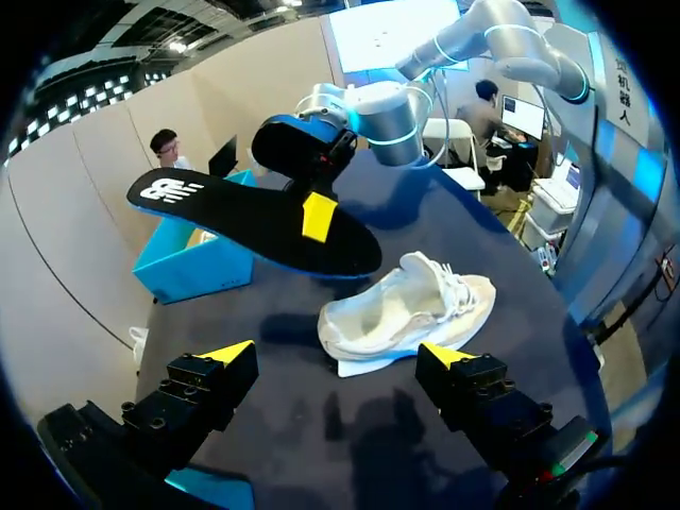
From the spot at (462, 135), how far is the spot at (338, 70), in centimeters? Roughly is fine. My estimate is 129 cm.
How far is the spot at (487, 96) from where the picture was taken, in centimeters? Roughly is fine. About 124 cm from the camera.
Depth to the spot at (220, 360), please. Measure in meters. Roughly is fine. 0.07 m, roughly.
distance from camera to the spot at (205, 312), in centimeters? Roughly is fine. 44 cm, roughly.
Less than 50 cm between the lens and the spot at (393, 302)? Yes
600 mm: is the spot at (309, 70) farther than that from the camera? Yes
